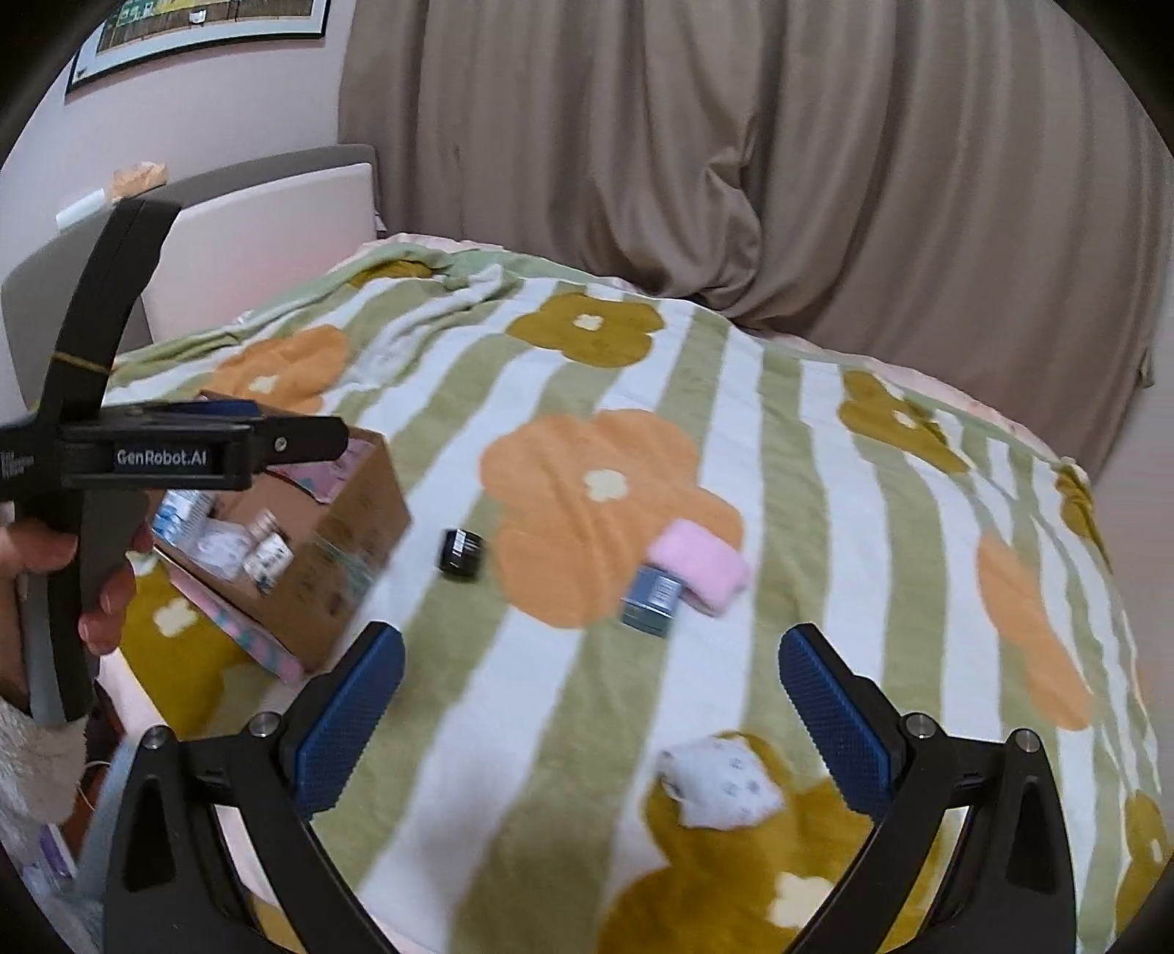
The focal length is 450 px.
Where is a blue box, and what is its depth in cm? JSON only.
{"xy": [650, 601], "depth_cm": 32.9}
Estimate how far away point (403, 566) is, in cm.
36.5
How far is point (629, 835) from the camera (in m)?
0.214
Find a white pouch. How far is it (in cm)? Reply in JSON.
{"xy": [723, 781], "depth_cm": 22.5}
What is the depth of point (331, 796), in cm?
6.2
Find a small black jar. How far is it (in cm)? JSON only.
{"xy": [461, 551], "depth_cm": 35.4}
